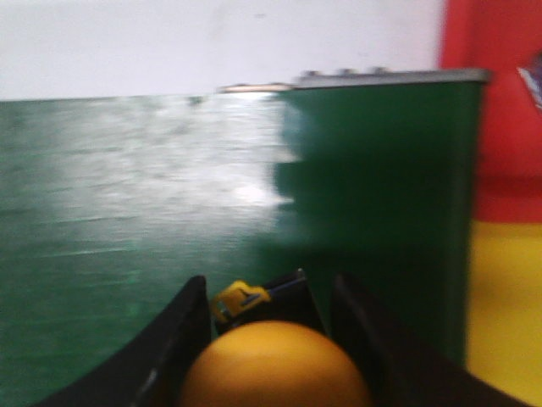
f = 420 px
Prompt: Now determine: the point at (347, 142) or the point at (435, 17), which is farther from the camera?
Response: the point at (435, 17)

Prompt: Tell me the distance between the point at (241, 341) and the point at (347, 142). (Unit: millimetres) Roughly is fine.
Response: 106 millimeters

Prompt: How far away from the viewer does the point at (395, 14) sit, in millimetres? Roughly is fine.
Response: 239 millimeters

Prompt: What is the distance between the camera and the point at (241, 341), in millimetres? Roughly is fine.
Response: 91 millimeters

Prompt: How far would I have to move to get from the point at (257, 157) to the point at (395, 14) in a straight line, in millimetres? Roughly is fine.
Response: 130 millimeters

